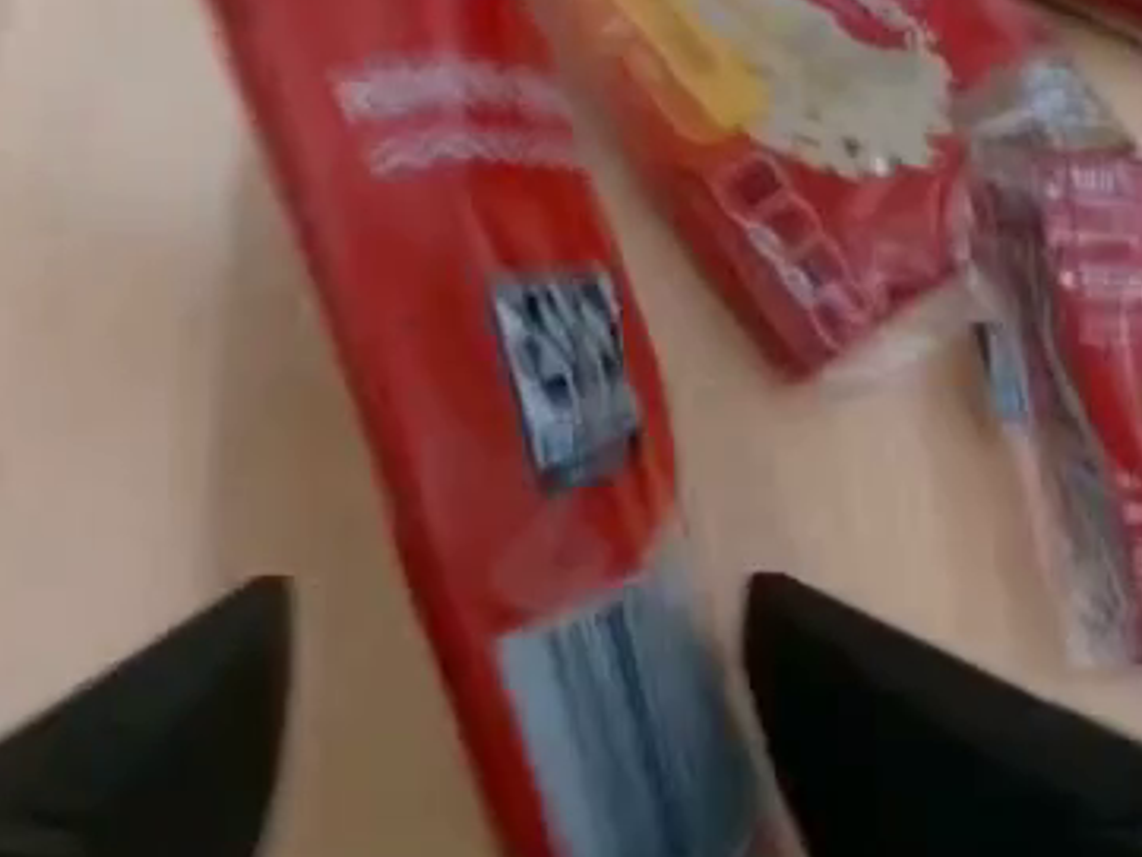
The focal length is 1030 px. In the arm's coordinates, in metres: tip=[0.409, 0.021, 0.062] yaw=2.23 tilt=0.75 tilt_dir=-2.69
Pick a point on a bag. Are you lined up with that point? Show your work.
Bag: at (501, 355)
Spot straight below the gripper: (523, 637)
Gap right in the image ≈ -0.011 m
Gap up in the image ≈ 0.015 m
Image right, in the arm's axes = (cos(yaw), sin(yaw)) = (cos(2.23), sin(2.23)) = (-0.612, 0.790)
Image up, in the arm's axes = (-sin(yaw), cos(yaw)) = (-0.790, -0.612)
Move = gap right * image right + gap up * image up = -0.011 * (-0.612, 0.790) + 0.015 * (-0.790, -0.612) = (-0.005, -0.018) m
New position = tip + move = (0.409, 0.021) + (-0.005, -0.018) = (0.404, 0.003) m
Distance to move = sqrt((-0.005)^2 + (-0.018)^2) = 0.019 m
Lined up (within 0.02 m)? 0.019 < 0.02, so yes
